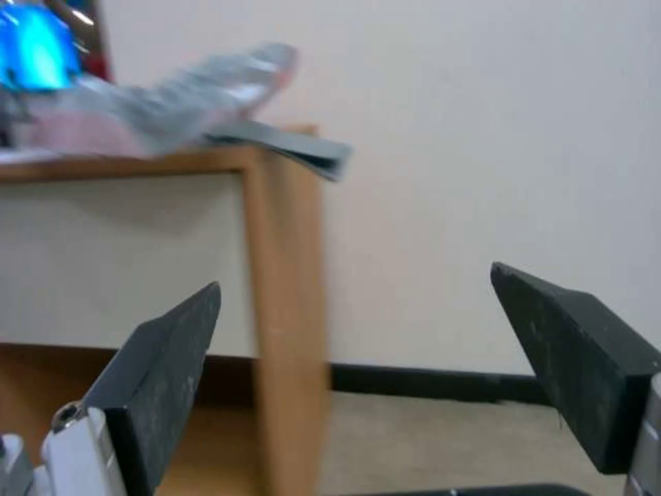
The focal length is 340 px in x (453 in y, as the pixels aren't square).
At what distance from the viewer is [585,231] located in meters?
0.637

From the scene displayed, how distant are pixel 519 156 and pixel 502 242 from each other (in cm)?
12.7

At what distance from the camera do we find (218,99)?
32.5 cm

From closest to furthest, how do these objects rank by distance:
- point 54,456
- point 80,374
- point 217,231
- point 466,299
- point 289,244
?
point 54,456
point 217,231
point 289,244
point 80,374
point 466,299

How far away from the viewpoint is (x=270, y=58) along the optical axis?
15.22 inches

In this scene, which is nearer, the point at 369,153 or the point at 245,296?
the point at 245,296

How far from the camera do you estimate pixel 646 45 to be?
55.3cm

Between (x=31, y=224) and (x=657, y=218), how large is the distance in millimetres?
978

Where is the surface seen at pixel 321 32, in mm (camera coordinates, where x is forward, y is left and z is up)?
(614, 14, 298)

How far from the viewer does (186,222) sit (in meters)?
0.347

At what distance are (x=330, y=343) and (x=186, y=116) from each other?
0.543 metres

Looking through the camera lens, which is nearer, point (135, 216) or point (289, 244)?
point (135, 216)

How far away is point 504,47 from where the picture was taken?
581mm

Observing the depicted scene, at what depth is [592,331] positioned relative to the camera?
83 millimetres

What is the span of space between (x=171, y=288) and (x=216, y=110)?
0.161 m

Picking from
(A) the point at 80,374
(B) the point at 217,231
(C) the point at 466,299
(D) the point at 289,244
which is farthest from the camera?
(C) the point at 466,299

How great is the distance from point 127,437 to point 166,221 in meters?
0.304

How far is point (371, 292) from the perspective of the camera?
0.725 m

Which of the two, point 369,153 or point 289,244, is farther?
point 369,153

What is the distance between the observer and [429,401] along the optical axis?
0.761 metres

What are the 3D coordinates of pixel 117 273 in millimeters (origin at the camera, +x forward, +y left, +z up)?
(379, 241, -21)

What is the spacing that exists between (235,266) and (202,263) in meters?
0.036

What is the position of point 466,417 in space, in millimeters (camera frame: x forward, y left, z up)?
(721, -298, -274)
